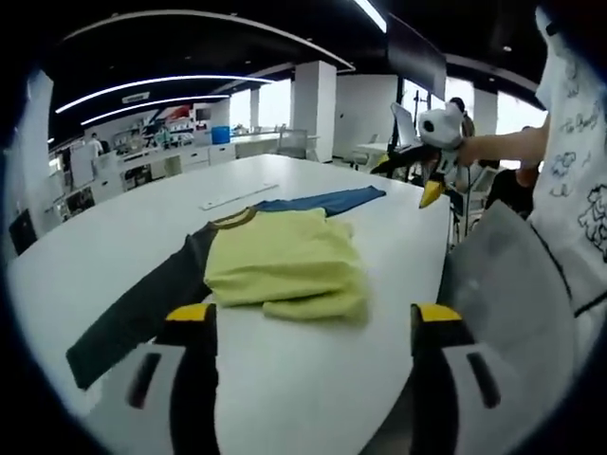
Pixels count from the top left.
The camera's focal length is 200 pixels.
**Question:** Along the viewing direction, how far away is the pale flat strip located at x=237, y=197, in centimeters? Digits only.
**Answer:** 59.5

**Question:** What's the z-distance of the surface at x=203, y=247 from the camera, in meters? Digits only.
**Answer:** 0.346

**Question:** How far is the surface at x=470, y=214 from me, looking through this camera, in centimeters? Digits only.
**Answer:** 149.0

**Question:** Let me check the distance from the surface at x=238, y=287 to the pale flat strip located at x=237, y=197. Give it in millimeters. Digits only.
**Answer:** 394

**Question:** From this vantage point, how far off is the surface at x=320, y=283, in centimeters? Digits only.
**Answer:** 26.3

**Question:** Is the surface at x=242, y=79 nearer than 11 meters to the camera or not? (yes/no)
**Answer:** yes

